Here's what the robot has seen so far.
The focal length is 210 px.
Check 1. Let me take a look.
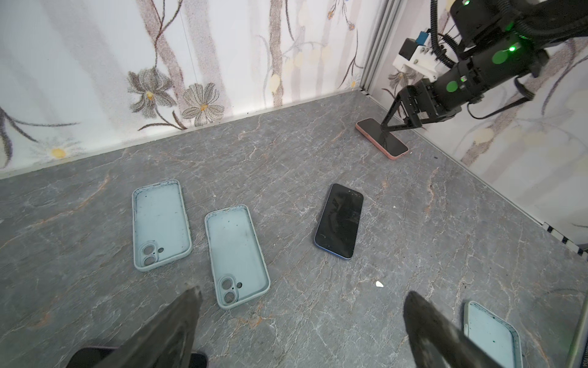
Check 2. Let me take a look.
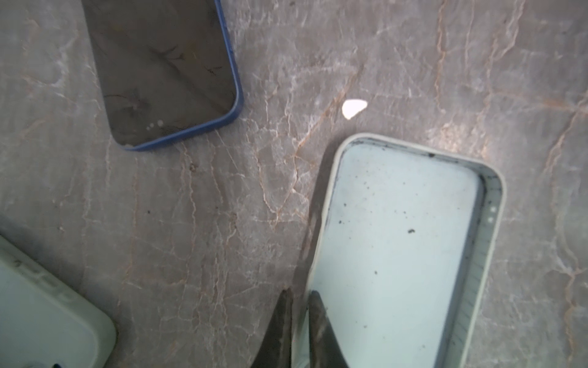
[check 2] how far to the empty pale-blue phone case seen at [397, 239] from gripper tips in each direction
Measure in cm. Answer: 4.8 to the right, then 2.0 up, then 1.6 forward
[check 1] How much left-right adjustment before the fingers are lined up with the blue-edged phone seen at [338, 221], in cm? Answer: 7.4 to the right
